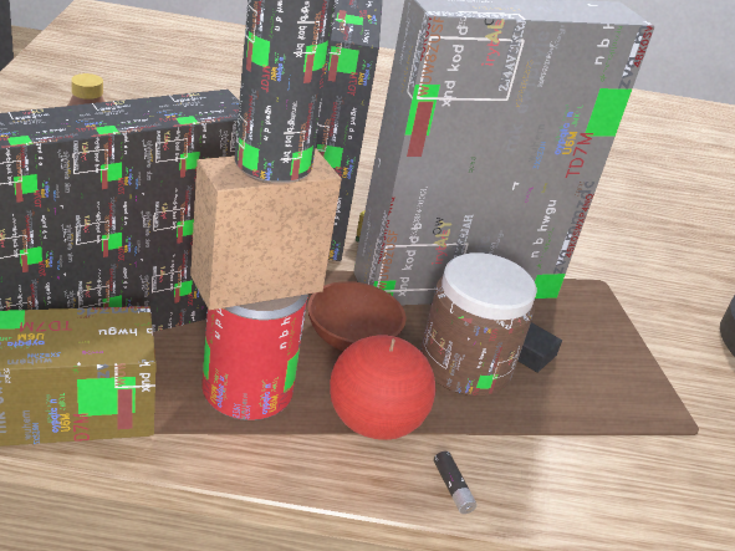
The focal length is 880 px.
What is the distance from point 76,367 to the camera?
1.970ft

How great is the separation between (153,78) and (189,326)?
1.722ft

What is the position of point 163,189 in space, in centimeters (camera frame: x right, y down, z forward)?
(-15.8, -6.7, 67.5)

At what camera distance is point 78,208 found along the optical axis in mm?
644

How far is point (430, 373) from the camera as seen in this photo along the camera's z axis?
677mm

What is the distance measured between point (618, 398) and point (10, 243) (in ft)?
1.71

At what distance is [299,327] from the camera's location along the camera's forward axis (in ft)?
2.16

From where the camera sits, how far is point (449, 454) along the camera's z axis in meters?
0.68

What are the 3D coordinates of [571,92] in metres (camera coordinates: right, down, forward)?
(0.171, -0.154, 0.752)

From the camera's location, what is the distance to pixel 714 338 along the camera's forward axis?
0.89 meters

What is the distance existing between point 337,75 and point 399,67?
68 mm

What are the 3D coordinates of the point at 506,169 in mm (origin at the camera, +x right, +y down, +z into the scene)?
(122, -93, 782)

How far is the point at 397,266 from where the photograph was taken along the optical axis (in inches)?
32.04

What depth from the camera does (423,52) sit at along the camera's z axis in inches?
27.17

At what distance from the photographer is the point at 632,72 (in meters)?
0.76

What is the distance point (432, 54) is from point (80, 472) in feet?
1.35
